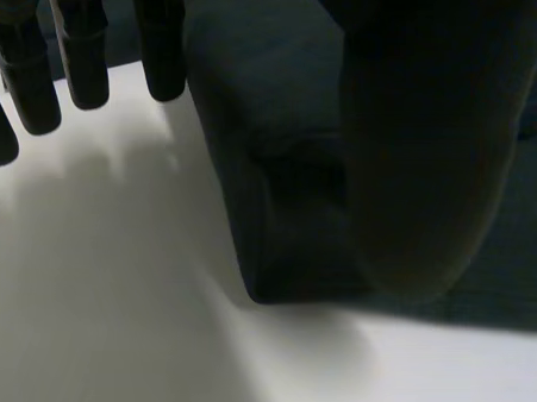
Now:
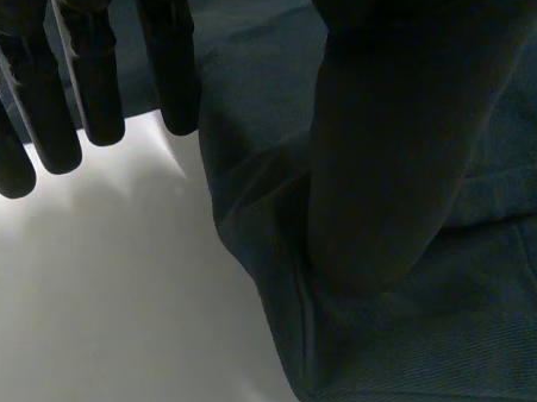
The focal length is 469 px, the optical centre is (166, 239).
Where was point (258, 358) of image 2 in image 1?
[224, 268]
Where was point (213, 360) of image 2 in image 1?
[186, 269]
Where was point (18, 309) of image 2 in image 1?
[19, 227]
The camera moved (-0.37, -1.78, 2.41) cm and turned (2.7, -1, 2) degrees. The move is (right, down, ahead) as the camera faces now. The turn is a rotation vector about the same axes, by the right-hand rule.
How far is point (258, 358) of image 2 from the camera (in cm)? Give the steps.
In image 1: (224, 268)
Lens distortion: small
Without the rotation = (224, 268) rotated by (-2.7, 1, -2) degrees = (234, 288)
Shift in y = 288 - 358 = -70 px
Pixels from centre = 288 - 239 = 49 px
Depth = (focal length · move down - pixels from centre · move ahead) / shift = (469 · (-1.78) - 49 · 2.41) / (-70) = (-834.82 - 118.09) / (-70) = -952.91 / (-70) = 13.6 cm
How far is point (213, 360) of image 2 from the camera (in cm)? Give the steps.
In image 1: (186, 269)
Lens distortion: small
Without the rotation = (186, 269) rotated by (-2.7, 1, -2) degrees = (196, 290)
Shift in y = 290 - 360 = -70 px
Pixels from centre = 290 - 239 = 51 px
Depth = (focal length · move down - pixels from centre · move ahead) / shift = (469 · (-1.78) - 51 · 2.41) / (-70) = (-834.82 - 122.91) / (-70) = -957.73 / (-70) = 13.7 cm
